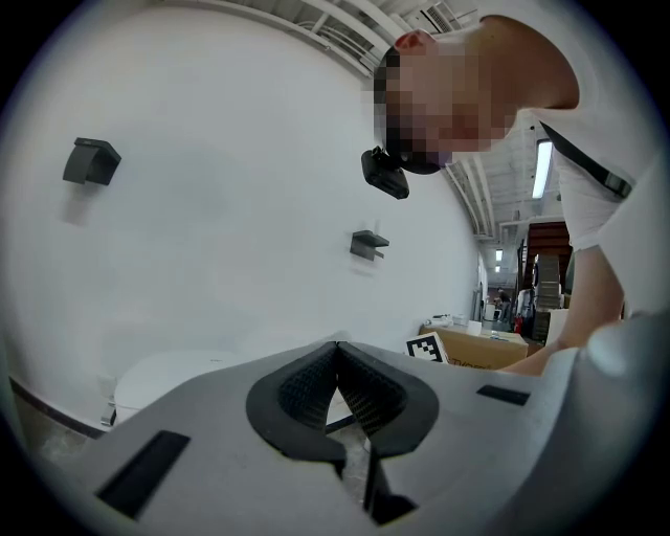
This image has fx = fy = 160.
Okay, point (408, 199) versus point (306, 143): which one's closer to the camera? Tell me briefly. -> Point (306, 143) is nearer the lens.
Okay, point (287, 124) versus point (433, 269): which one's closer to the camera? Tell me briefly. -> Point (287, 124) is nearer the lens.
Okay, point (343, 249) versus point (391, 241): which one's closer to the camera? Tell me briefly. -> Point (343, 249) is nearer the lens.
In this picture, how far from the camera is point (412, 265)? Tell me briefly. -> Depth: 46.6 inches.
